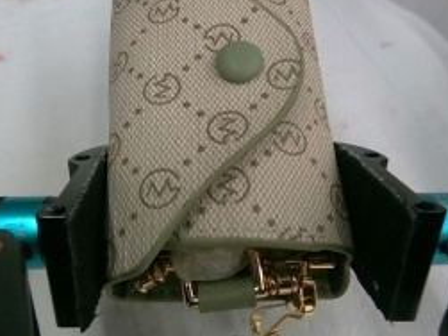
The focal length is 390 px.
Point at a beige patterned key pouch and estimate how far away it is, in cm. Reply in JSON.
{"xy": [225, 183], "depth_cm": 8.3}
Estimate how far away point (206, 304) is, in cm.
8.8
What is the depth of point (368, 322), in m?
0.117
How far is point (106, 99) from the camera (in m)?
0.153
